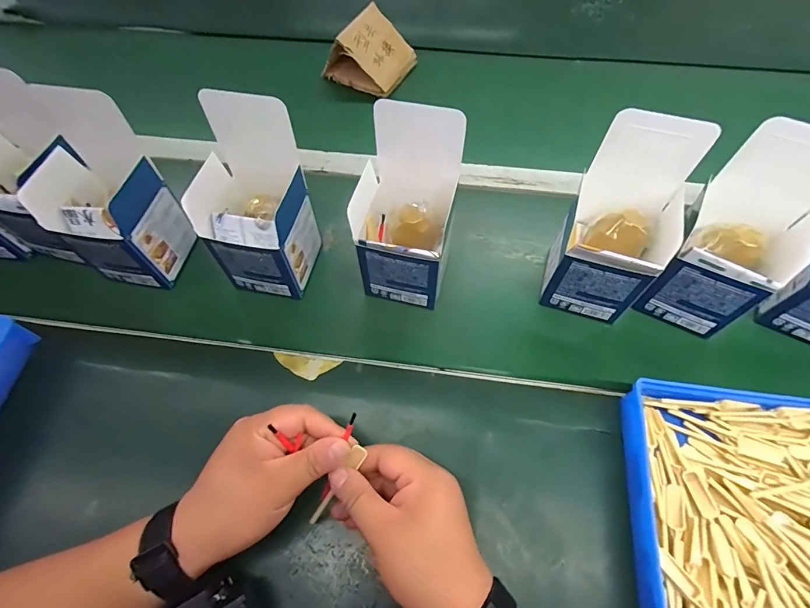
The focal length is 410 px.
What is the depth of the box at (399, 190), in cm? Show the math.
Edges: (419, 103), (385, 299)
True span ≈ 19.4 cm
Span in pixels = sqrt((419 - 385)^2 + (299 - 103)^2) = 199 px
Distance from the camera = focal length * true span / span in pixels = 410 * 19.4 / 199 = 40.0 cm
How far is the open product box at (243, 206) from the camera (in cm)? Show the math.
Edges: (252, 94), (252, 291)
True span ≈ 19.5 cm
Span in pixels = 291 - 94 = 197 px
Distance from the camera = focal length * true span / span in pixels = 410 * 19.5 / 197 = 40.6 cm
